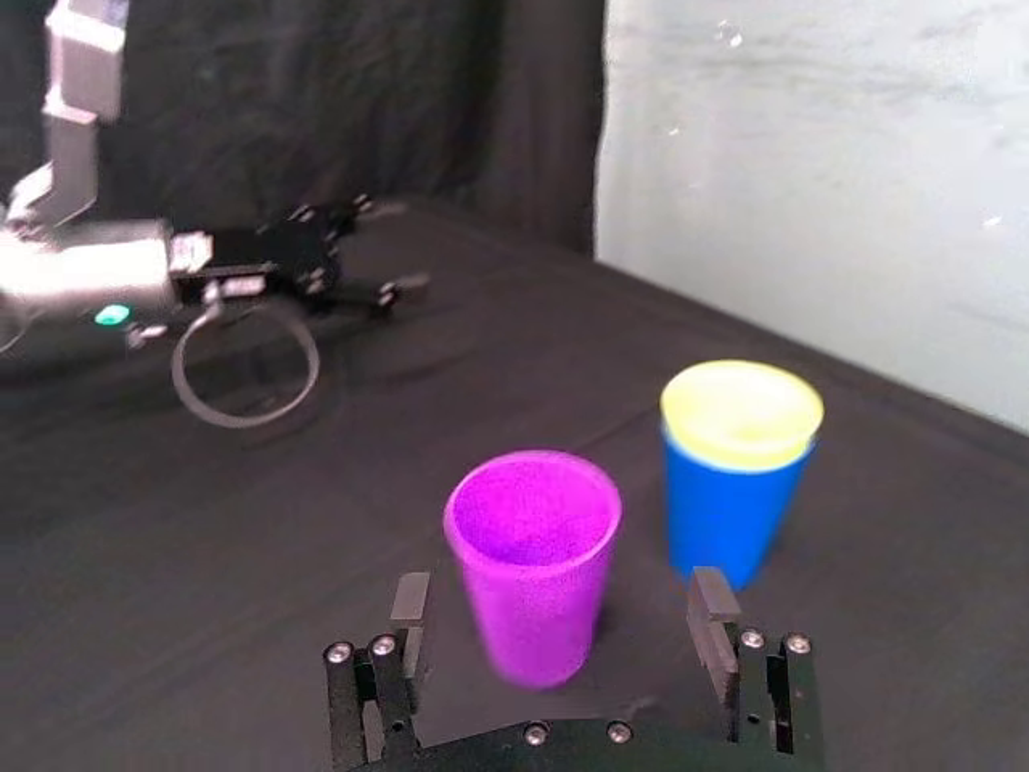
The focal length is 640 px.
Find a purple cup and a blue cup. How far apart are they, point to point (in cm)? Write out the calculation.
Purple cup: at (534, 515), depth ≈ 27.4 cm
Blue cup: at (742, 422), depth ≈ 25.5 cm
Offset across the image ≈ 9.3 cm
Depth offset = 27.4 − 25.5 = 1.9 cm
Straight-line distance = √(offset across the image² + depth offset²) = √(9.3² + 1.9²) = 9.5 cm
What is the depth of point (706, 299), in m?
0.903
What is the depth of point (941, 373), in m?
0.671
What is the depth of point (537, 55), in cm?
82.2
